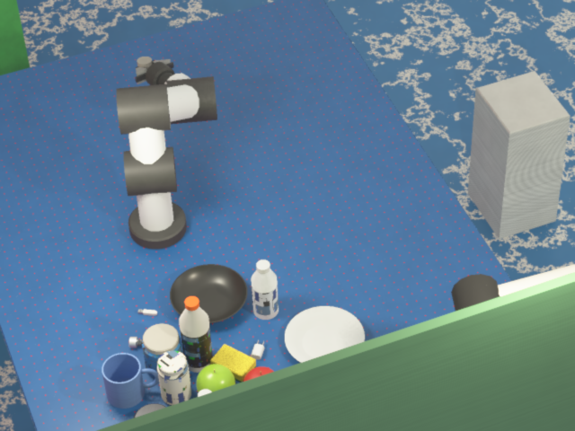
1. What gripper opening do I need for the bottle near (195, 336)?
Probably around 0.06 meters.
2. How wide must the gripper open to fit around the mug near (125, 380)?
Looks like 0.11 meters.
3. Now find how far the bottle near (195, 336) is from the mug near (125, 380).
About 0.20 meters apart.
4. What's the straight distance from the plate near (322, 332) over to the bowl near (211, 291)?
I'd say 0.28 meters.
